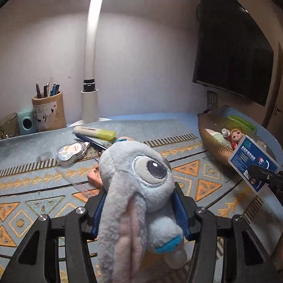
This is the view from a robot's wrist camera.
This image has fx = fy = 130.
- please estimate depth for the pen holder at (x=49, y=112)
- 10.5 in
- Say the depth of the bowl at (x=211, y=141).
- 10.3 in
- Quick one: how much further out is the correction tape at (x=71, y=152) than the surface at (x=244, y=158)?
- 2.8 in
